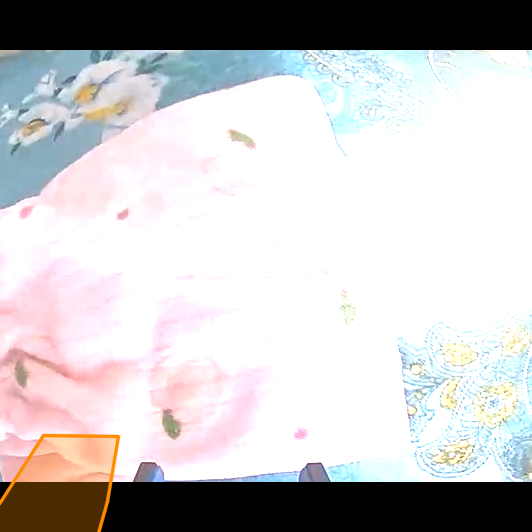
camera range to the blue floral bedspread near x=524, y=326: 26 centimetres
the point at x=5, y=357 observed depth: 20 centimetres
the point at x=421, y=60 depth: 30 centimetres
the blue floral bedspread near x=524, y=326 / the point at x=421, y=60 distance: 23 centimetres
